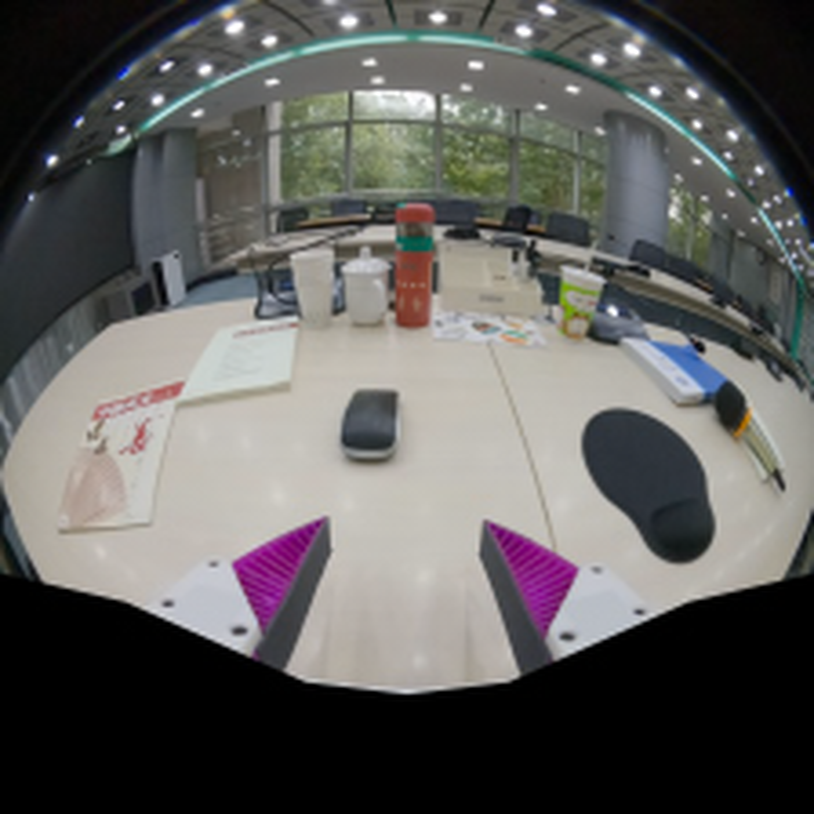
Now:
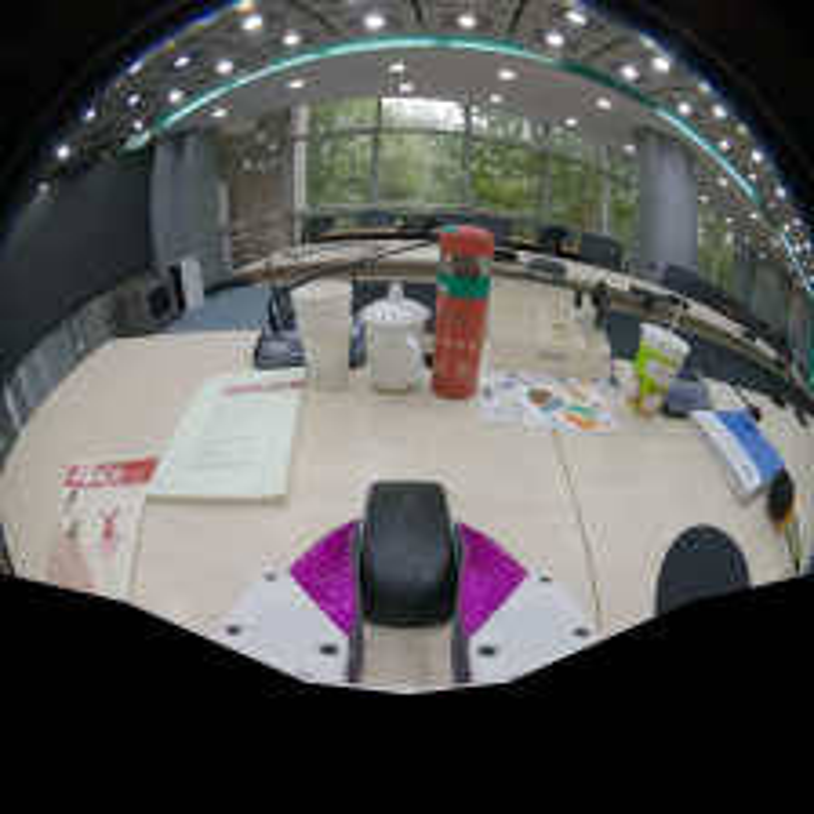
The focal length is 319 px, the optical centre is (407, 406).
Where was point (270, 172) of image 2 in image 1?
[244, 167]
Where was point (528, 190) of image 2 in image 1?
[501, 174]
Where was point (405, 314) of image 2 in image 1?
[372, 267]
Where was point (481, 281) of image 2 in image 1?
[426, 239]
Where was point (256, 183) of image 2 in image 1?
[231, 179]
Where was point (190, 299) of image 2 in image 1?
[172, 294]
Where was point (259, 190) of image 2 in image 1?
[236, 185]
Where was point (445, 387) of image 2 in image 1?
[404, 318]
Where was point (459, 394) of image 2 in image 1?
[415, 323]
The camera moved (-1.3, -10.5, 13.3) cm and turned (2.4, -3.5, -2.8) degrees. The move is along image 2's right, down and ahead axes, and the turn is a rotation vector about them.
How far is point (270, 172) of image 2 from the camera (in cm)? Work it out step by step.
Match in image 1: (244, 167)
Lens distortion: too large to triangulate
Estimated depth ≈ 372.7 cm
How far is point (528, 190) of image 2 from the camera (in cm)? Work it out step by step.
Match in image 1: (501, 174)
Lens distortion: too large to triangulate
Estimated depth ≈ 398.6 cm
